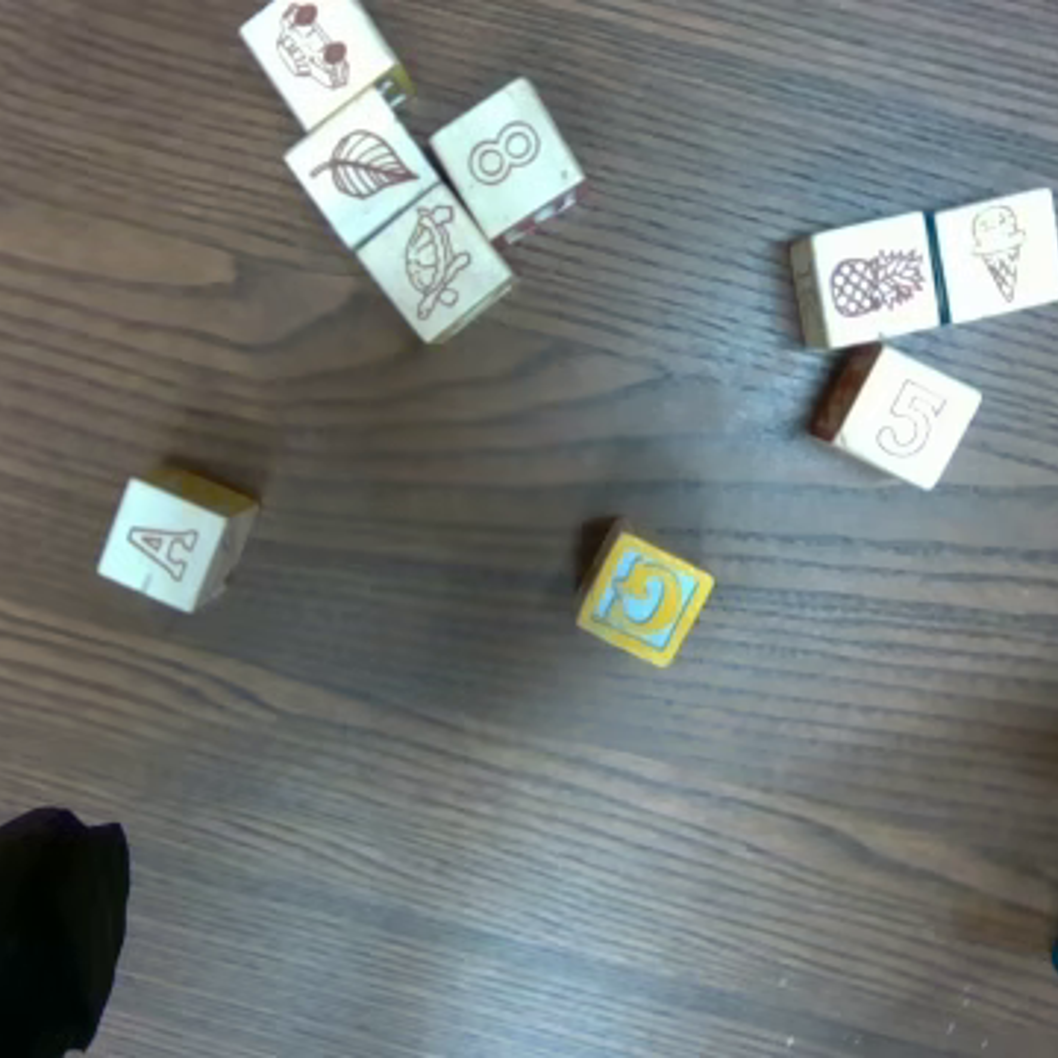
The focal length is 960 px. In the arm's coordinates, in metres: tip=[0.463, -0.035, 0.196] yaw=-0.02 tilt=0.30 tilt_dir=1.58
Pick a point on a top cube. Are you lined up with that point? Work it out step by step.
Top cube: pixel (318, 45)
Where the gripper would land: (565, 541)
Error right in the picture ≈ -0.064 m
Error up in the picture ≈ 0.134 m
Picture right, in the arm's axes = (cos(yaw), sin(yaw)) = (cos(-0.02), sin(-0.02)) = (1.000, -0.020)
Picture up, in the arm's axes = (-sin(yaw), cos(yaw)) = (0.020, 1.000)
Move = error right · picture right + error up · picture up = -0.064 · (1.000, -0.020) + 0.134 · (0.020, 1.000) = (-0.061, 0.135) m
New position = tip + move = (0.463, -0.035) + (-0.061, 0.135) = (0.402, 0.100) m
Length of the move = √((-0.061)² + 0.135²) = 0.148 m
Lined up (within 0.02 m)? 0.148 ≥ 0.02, so no
